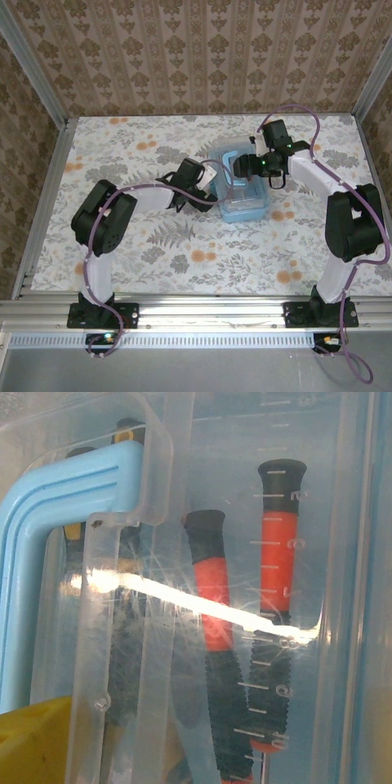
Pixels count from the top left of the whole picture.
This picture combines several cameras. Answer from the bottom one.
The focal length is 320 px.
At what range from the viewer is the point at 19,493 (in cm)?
10.0

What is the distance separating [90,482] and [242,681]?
7.6 cm

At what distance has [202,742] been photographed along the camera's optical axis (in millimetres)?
107

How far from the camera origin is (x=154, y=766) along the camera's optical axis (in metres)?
0.103

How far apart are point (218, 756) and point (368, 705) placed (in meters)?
0.051

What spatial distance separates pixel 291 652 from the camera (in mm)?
101

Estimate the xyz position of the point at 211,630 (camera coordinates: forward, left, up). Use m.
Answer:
(0.108, -0.005, -0.014)

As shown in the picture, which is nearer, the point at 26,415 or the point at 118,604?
the point at 118,604

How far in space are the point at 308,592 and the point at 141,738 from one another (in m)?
0.072

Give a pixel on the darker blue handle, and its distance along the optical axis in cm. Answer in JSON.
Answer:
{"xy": [16, 596], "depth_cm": 10.3}

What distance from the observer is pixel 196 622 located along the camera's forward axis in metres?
0.108

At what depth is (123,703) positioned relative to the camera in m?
0.100

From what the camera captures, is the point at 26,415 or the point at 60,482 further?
the point at 26,415

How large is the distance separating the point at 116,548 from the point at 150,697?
0.158 ft

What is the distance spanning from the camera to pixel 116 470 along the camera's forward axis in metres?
0.088

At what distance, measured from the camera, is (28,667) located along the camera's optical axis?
4.21 inches

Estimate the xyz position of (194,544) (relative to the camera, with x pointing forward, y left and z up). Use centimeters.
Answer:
(11.2, 0.0, 1.5)

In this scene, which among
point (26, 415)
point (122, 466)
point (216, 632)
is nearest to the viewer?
point (122, 466)
